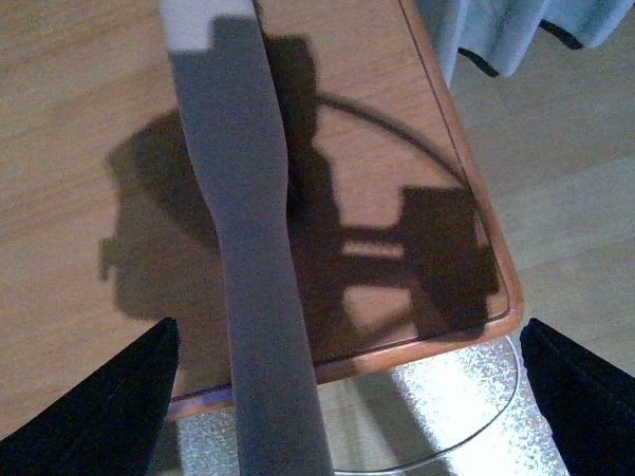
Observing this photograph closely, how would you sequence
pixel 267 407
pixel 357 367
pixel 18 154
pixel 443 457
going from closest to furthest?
pixel 267 407
pixel 357 367
pixel 18 154
pixel 443 457

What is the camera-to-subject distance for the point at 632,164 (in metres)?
0.686

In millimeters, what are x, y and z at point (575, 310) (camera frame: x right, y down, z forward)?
(394, 112, 643)

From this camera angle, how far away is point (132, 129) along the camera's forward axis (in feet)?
0.717

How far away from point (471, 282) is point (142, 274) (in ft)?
0.503

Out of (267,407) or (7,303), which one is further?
(7,303)

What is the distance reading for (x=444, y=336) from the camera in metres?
0.179

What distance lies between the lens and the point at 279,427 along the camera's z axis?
11.3 centimetres

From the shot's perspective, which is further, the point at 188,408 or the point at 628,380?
the point at 188,408

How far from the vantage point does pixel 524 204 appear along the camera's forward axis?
699 mm

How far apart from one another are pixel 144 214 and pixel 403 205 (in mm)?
127

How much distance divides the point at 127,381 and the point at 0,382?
0.184m

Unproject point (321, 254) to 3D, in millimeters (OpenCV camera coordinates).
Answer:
(2, 8, 192)

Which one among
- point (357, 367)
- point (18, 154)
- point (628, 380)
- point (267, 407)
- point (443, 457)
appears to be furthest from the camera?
point (443, 457)

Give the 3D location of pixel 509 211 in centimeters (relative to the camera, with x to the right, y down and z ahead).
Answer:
(32.0, -4.4, 70.1)

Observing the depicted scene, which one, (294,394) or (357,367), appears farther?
(357,367)

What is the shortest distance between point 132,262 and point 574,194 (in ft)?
2.325

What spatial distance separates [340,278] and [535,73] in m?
0.732

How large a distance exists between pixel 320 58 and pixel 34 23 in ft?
0.571

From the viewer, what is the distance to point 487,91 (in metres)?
0.745

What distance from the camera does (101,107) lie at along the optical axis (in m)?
0.224

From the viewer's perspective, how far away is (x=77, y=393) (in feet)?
0.237

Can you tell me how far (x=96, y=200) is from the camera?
214 mm
